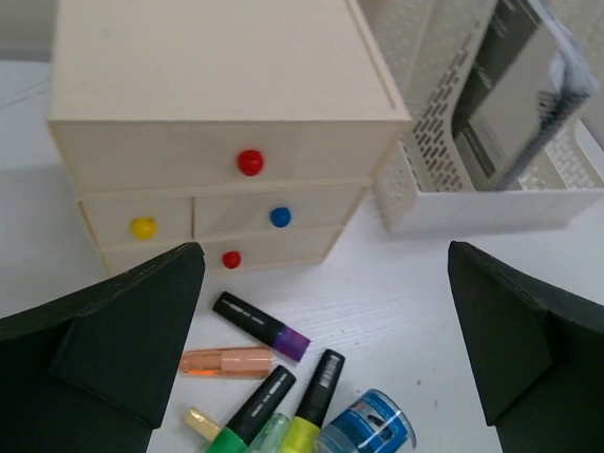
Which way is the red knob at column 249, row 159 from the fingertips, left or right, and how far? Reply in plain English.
Taken left-right from the claw, the red knob at column 249, row 159 is located 5.5 cm left.
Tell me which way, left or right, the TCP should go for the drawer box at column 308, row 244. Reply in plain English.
To reach the drawer box at column 308, row 244, the hand has to go left.
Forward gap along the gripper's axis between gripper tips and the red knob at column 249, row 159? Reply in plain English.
In the pointing direction, the distance still to close between the jaws and the red knob at column 249, row 159 is 12.2 cm.
